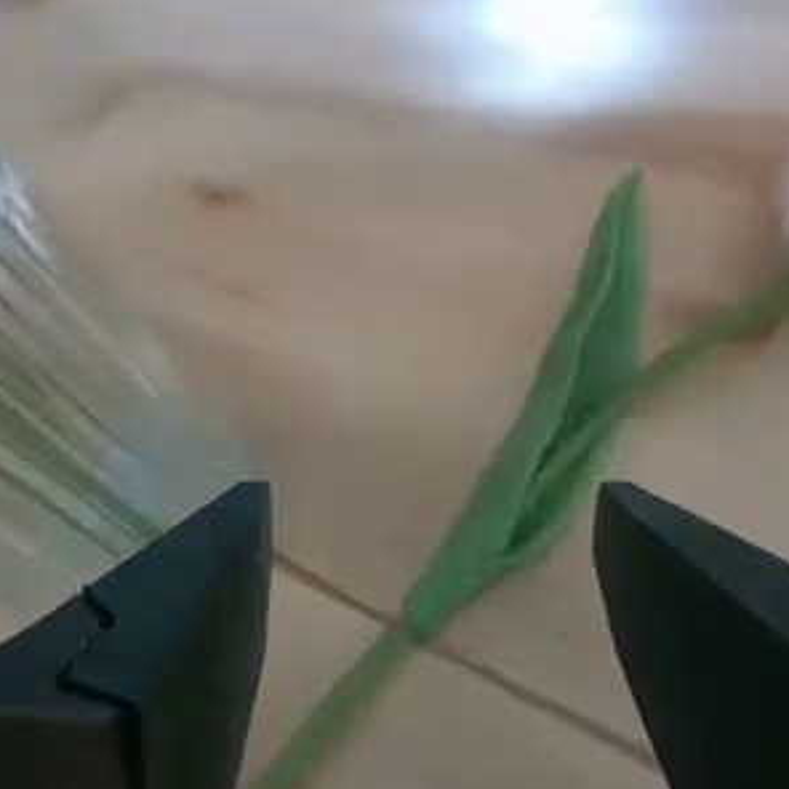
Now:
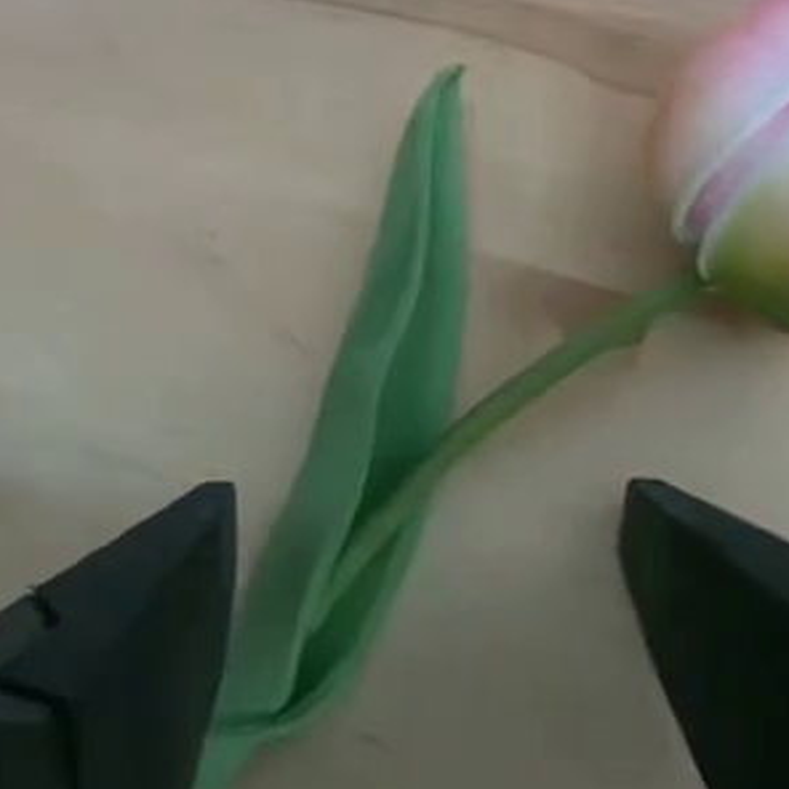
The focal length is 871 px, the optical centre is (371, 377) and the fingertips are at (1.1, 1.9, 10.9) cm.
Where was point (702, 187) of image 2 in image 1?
out of view
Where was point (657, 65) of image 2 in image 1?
[775, 174]
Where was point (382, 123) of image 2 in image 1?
[586, 213]
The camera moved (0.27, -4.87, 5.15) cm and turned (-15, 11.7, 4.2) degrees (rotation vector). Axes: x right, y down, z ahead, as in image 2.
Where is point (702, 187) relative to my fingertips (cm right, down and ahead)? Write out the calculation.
Same point in image 1: out of view, so can't triangulate
Depth by eye ≈ 9.1 cm
Right of the camera = (x - centre x) * depth / focal length = (702 - 371) * 9.1 / 871 = 3.5 cm
Down from the camera = (y - centre y) * depth / focal length = (187 - 377) * 9.1 / 871 = -2.0 cm
From the fingertips = (right, down, depth) - fingertips = (3.5, -2.0, 9.1) - (1.1, 1.9, 10.9) = (2.4, -3.9, -1.8) cm
Between the fingers? no
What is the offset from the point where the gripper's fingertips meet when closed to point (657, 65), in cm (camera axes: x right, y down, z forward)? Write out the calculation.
Same point in image 1: (775, 174)
Lens distortion: small
Corrected for the turn = (775, 174) rotated by (15, -11.7, -4.2) degrees = (579, -88)
Parallax in y = -88 - 65 = -153 px
Pixels from centre = -88 - 377 = -465 px
Depth = (focal length * move down - pixels from centre * move ahead) / parallax = (871 * (-4.87) - (-465) * 5.15) / (-153) = (-4241.77 - (-2394.75)) / (-153) = -1847.02 / (-153) = 12.1 cm
Right of the camera = (x - centre x) * depth / focal length = (657 - 371) * 12.1 / 871 = 4.0 cm
Down from the camera = (y - centre y) * depth / focal length = (65 - 377) * 12.1 / 871 = -4.3 cm
From the fingertips = (right, down, depth) - fingertips = (4.0, -4.3, 12.1) - (1.1, 1.9, 10.9) = (2.9, -6.2, 1.2) cm
Between the fingers? no
